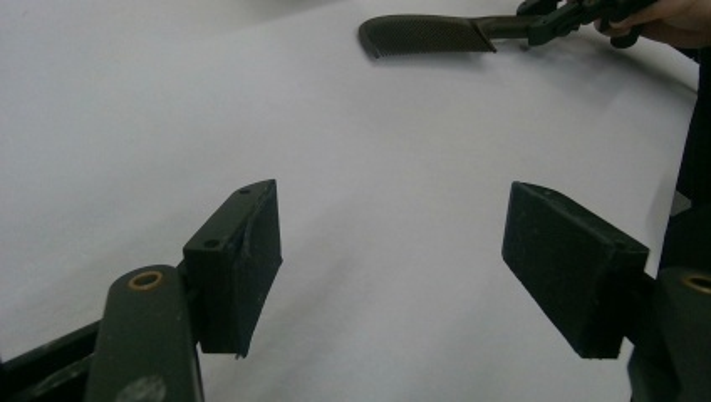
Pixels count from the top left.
Estimate how far the comb located at <426, 34> lies from the spot at pixel <524, 322> in the physical scene.

approx. 22.0 cm

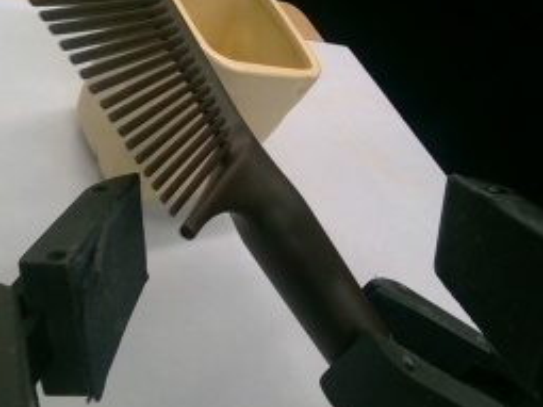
Estimate how far the cup located at <239, 41> lies from the spot at pixel <429, 303> in the physical scene.

approx. 19.2 cm

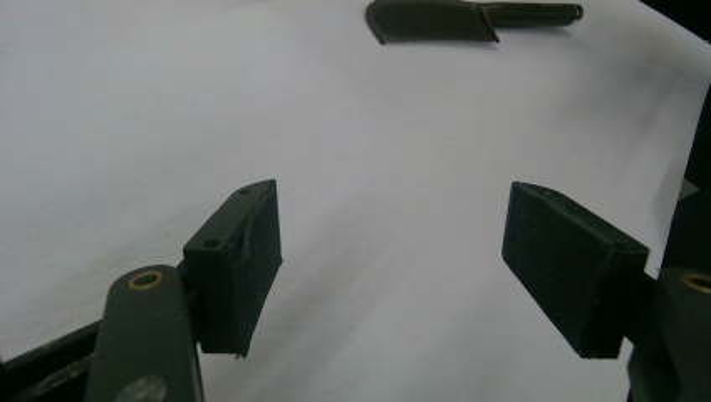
Estimate how far the comb located at <453, 22> lies from the spot at pixel <247, 240> in the physical scene.

approx. 27.6 cm

